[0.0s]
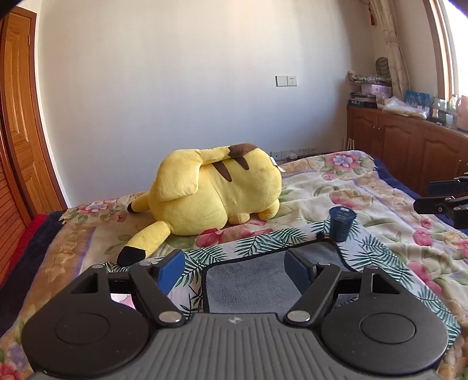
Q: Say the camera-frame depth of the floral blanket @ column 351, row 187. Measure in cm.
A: 72.2 cm
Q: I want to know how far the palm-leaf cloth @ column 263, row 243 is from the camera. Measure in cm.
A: 49.4 cm
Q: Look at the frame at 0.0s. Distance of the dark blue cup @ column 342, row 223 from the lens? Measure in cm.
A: 43.6 cm
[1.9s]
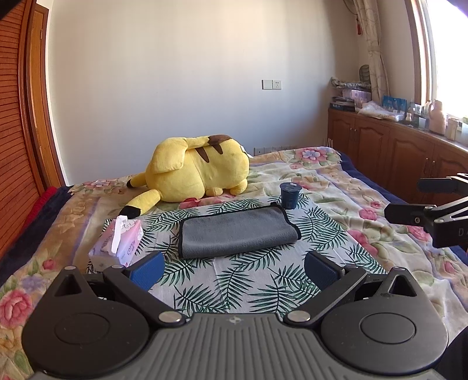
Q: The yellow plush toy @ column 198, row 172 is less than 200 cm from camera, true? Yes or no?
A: yes
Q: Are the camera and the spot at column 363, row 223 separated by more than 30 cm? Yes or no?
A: yes
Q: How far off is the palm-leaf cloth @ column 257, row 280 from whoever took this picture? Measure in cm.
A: 40.4 cm
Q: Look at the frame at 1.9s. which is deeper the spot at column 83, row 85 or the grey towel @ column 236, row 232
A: the spot at column 83, row 85
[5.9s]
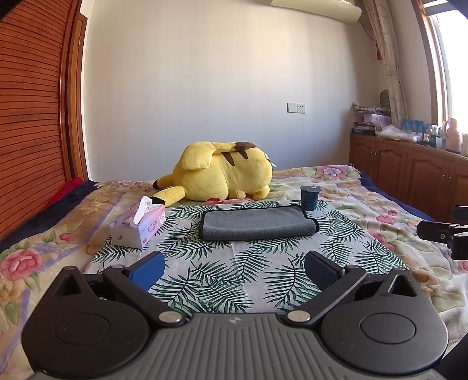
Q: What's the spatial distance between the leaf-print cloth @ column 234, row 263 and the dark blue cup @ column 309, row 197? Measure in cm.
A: 34.7 cm
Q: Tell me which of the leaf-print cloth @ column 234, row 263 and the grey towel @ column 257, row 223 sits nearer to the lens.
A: the leaf-print cloth
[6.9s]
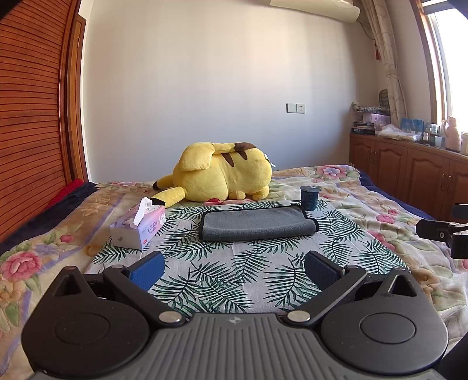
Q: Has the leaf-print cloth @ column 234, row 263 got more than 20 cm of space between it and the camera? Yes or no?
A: yes
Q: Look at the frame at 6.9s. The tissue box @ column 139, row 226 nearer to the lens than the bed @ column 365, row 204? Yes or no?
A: yes
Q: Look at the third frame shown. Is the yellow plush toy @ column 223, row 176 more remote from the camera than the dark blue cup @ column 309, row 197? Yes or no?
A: yes
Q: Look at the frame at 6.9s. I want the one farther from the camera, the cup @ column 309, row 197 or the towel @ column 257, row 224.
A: the cup
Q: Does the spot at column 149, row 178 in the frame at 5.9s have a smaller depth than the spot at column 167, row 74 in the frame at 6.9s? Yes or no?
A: no
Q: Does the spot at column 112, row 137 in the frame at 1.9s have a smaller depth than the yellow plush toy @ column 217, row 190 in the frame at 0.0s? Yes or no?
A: no
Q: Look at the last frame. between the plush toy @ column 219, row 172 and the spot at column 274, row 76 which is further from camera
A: the spot at column 274, row 76
